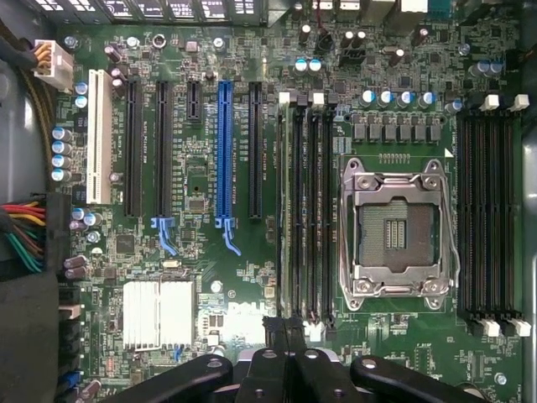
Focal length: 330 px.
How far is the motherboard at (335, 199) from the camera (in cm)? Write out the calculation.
Physical size ≈ 31.3 cm
Edges: (71, 197), (519, 202)
Apparent size = √((519 − 71)² + (202 − 197)²) = 448 px
Depth = focal length × physical size ÷ apparent size = 330 × 31.3 ÷ 448 = 23.1 cm
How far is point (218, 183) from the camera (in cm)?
22.1
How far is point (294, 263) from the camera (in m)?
0.227
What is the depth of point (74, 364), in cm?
22.1
